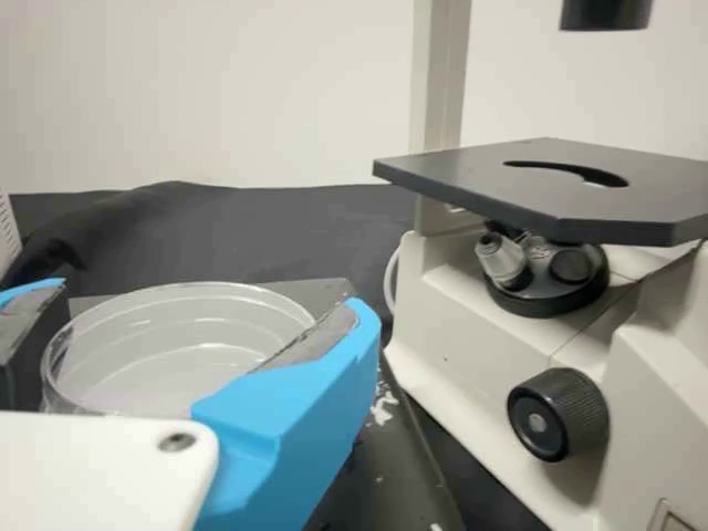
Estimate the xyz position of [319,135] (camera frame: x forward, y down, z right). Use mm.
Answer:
(1032, -277, -76)

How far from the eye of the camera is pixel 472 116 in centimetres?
93.7

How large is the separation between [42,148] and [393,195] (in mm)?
761

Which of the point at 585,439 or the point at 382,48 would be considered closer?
the point at 585,439

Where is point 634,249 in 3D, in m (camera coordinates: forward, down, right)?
(0.323, -0.010, 0.185)

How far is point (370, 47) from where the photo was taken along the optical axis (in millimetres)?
960

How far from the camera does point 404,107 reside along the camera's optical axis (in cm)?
100.8

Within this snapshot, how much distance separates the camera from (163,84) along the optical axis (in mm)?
995

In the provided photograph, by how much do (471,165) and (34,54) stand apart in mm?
1025

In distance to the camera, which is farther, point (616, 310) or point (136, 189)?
point (136, 189)

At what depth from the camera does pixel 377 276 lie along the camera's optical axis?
1.912 feet

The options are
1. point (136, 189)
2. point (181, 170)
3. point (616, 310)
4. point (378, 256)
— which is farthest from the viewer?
point (181, 170)

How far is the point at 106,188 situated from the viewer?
3.577 ft

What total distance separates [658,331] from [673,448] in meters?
0.05

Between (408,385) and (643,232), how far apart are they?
22.2 cm

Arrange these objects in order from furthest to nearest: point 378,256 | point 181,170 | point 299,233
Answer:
point 181,170 > point 299,233 > point 378,256

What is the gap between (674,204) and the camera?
0.755 feet

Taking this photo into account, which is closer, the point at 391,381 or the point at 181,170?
the point at 391,381

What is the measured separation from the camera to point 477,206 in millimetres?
256

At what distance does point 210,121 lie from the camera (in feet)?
3.36

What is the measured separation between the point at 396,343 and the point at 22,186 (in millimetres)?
1048

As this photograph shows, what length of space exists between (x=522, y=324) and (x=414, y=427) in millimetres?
143

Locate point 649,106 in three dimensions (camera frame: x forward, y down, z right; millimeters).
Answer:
(822, -266, 498)
